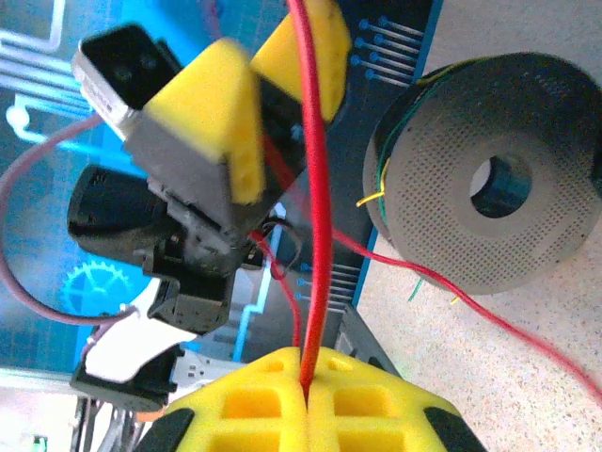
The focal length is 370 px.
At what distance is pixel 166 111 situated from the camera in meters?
0.130

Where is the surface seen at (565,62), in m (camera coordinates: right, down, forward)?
(0.196, -0.124, 0.271)

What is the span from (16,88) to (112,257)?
0.649m

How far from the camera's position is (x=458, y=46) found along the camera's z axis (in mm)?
619

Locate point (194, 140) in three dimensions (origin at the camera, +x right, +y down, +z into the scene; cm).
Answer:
(-3.9, -3.2, 13.2)

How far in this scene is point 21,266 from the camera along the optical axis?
76.8 cm

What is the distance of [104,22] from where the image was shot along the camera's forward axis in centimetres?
69.9

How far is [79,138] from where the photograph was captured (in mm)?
733

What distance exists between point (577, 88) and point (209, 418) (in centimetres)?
34.0

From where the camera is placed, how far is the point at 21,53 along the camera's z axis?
27.16 inches

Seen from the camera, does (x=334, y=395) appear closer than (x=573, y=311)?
Yes

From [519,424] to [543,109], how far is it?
0.952ft

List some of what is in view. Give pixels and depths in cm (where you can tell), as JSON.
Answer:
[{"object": "grey perforated spool", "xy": [489, 188], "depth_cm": 35.4}, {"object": "thin red cable", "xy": [316, 188]}]

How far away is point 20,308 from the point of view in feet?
2.577

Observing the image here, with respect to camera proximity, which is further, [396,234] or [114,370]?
[114,370]

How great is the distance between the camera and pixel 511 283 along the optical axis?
0.330 metres

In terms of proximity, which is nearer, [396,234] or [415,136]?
[415,136]

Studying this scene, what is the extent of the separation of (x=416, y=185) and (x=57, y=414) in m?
5.214
